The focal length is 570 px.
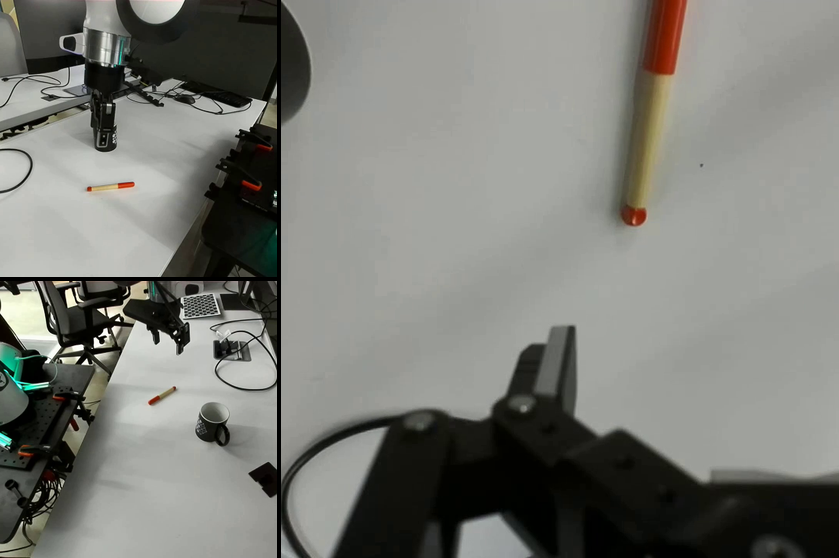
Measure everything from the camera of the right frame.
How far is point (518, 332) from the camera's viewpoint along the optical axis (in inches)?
14.86

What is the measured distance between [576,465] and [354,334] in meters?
0.329

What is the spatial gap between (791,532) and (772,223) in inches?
10.87

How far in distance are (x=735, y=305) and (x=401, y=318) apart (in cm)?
21.5

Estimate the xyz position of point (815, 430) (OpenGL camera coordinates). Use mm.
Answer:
(181, -108, -387)

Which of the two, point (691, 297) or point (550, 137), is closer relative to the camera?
point (550, 137)

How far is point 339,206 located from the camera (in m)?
0.349

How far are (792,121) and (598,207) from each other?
4.62 inches

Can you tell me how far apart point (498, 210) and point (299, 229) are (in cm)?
12.1

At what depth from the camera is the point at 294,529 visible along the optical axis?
0.477 meters

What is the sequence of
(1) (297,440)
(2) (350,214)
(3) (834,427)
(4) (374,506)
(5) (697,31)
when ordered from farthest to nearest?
(1) (297,440), (3) (834,427), (2) (350,214), (5) (697,31), (4) (374,506)

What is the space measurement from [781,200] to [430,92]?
0.667 ft

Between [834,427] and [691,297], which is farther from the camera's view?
[834,427]

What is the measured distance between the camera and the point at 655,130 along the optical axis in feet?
0.980

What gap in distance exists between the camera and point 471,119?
0.317m

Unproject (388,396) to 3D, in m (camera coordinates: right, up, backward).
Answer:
(-0.118, -0.082, -0.412)

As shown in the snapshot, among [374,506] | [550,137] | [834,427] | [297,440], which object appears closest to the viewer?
[374,506]

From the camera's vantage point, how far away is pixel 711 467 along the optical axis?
1.352 feet

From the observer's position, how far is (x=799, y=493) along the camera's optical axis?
9.0cm

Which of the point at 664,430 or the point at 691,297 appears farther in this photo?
the point at 664,430

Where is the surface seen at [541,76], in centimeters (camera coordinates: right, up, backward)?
(-0.9, 10.7, -30.2)

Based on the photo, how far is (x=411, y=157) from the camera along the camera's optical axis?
13.03 inches

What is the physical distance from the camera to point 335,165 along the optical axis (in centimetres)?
33.8
